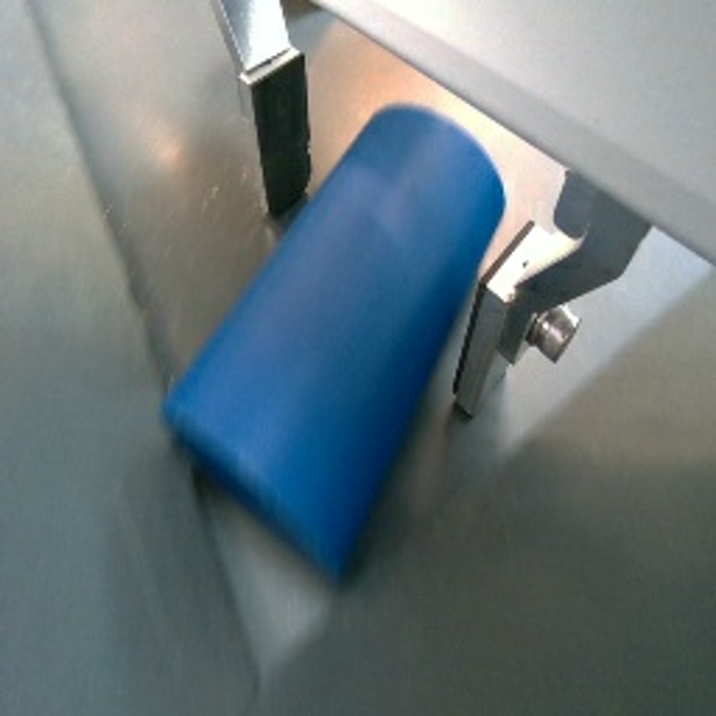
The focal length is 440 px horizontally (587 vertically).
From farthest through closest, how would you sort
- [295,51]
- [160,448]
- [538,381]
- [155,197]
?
[155,197] > [295,51] > [538,381] > [160,448]

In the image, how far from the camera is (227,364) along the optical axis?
4.14 inches

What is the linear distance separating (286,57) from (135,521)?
125mm

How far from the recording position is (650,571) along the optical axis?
0.07 m

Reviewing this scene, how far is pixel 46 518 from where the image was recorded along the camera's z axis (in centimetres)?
8.5

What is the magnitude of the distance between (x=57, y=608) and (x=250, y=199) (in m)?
0.13

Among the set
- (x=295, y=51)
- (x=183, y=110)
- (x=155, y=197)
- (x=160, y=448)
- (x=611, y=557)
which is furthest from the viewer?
(x=183, y=110)

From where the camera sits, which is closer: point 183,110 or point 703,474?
point 703,474

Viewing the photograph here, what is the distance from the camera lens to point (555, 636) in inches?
2.74

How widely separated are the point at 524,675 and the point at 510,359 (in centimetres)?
6.5

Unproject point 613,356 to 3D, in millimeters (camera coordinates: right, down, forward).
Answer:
(82, 0, 135)

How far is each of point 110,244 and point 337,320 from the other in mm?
95

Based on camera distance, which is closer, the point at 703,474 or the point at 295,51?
the point at 703,474

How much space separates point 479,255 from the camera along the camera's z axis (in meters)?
0.12

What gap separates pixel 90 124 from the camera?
0.665ft

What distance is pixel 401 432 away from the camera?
11.0 centimetres

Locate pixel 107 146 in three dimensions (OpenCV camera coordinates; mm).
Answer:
(-109, -71, 195)

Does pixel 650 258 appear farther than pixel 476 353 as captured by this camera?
Yes

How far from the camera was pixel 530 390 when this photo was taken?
13.2 cm

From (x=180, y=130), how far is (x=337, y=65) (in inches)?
3.10

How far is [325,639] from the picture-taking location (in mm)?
95

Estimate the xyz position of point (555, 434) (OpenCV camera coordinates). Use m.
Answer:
(0.053, 0.015, 0.111)
